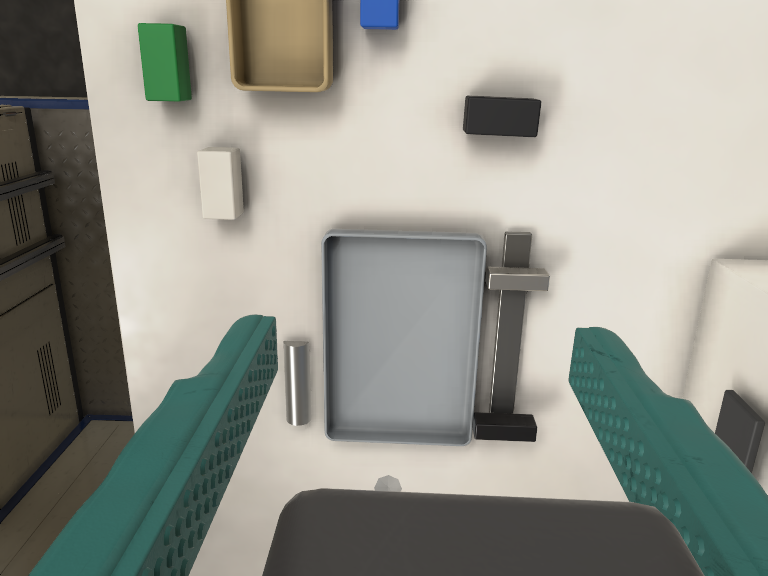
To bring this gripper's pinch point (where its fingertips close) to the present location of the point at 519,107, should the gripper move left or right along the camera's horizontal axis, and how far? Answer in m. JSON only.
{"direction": "right", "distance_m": 0.100}

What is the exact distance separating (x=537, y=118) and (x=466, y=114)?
58 millimetres

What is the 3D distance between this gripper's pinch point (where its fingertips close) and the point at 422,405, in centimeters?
46.8

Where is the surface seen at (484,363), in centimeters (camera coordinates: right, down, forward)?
(10.1, 7.6, 60.7)

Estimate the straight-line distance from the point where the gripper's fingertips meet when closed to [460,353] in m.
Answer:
0.441

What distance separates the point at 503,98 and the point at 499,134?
1.13 inches

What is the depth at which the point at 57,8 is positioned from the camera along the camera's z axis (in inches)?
52.48

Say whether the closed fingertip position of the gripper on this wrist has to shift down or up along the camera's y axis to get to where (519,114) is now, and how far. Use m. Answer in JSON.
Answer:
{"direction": "up", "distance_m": 0.159}

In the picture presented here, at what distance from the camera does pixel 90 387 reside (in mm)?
1475

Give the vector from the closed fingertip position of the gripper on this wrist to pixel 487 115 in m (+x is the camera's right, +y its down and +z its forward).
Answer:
(0.074, -0.159, 0.330)

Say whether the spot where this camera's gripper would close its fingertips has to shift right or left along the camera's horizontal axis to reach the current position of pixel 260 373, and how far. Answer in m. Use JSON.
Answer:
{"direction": "left", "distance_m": 0.041}

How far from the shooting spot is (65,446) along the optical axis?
54.05 inches

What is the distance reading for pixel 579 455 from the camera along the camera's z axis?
0.638 m

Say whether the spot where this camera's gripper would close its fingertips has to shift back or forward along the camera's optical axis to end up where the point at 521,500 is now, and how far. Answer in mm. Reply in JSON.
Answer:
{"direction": "back", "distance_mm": 119}

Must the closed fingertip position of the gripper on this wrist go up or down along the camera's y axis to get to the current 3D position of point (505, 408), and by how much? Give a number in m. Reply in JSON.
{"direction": "down", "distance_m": 0.106}

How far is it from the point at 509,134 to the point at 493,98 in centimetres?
3.2

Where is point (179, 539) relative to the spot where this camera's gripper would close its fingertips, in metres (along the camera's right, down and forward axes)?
(-0.044, 0.023, -0.071)

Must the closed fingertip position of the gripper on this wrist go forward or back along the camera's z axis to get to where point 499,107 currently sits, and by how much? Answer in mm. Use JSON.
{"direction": "forward", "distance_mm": 327}

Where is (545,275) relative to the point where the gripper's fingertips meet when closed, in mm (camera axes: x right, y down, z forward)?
(134, -28, 375)

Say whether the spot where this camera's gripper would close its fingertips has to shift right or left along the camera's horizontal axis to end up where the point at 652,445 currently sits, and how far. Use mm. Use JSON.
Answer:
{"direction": "right", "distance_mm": 39}
